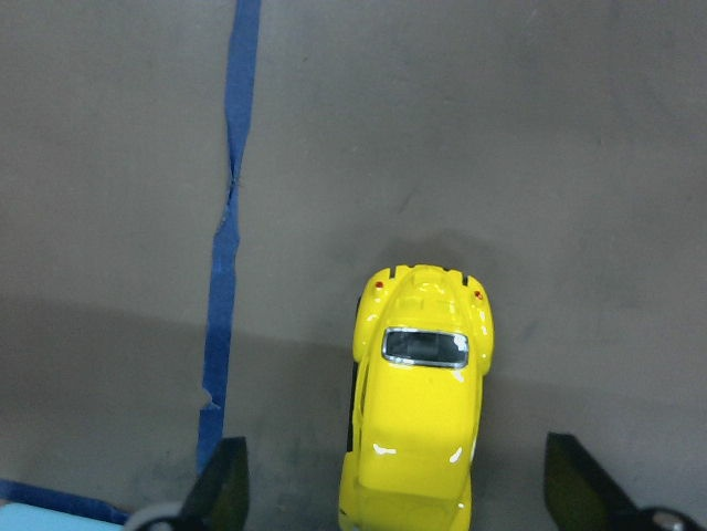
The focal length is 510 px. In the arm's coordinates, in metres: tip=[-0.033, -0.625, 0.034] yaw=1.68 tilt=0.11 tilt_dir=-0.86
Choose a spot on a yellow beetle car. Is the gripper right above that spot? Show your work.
Yellow beetle car: pixel (423, 334)
Going straight down, the gripper lands at: (394, 454)
Gap right in the image ≈ 0.009 m
Gap up in the image ≈ 0.036 m
Image right, in the arm's axes = (cos(yaw), sin(yaw)) = (cos(1.68), sin(1.68)) = (-0.109, 0.994)
Image up, in the arm's axes = (-sin(yaw), cos(yaw)) = (-0.994, -0.109)
Move = gap right × image right + gap up × image up = 0.009 × (-0.109, 0.994) + 0.036 × (-0.994, -0.109) = (-0.037, 0.005) m
Goal = tip + move = (-0.033, -0.625) + (-0.037, 0.005) = (-0.070, -0.620) m
Distance to move = √((-0.037)² + 0.005²) = 0.037 m
Lined up (within 0.02 m)? 0.037 ≥ 0.02, so no
